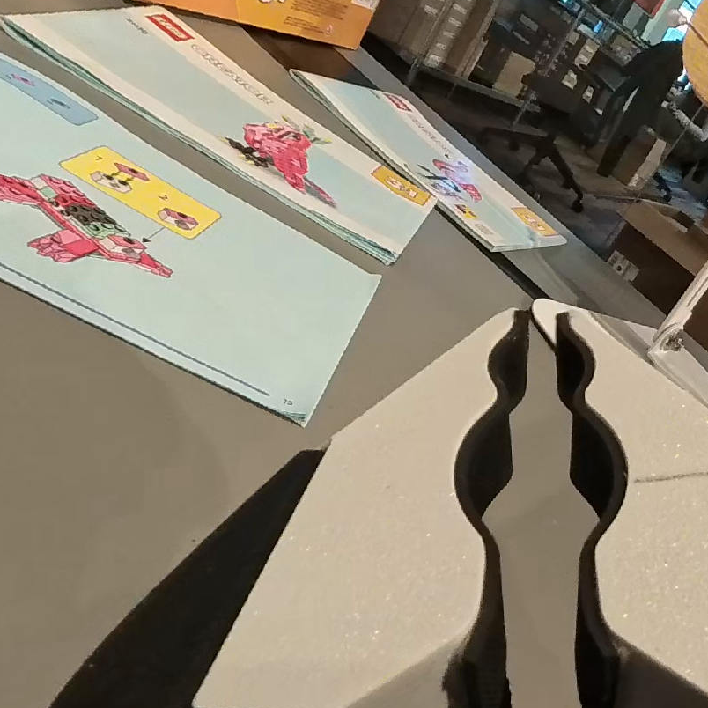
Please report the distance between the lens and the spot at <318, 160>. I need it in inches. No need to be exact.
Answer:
17
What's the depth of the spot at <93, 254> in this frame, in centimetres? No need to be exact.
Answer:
27
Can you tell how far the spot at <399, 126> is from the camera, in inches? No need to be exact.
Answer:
22
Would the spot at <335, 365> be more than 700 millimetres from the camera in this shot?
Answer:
no
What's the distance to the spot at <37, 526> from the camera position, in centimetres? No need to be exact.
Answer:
18
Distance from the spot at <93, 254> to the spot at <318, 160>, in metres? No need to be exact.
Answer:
0.19
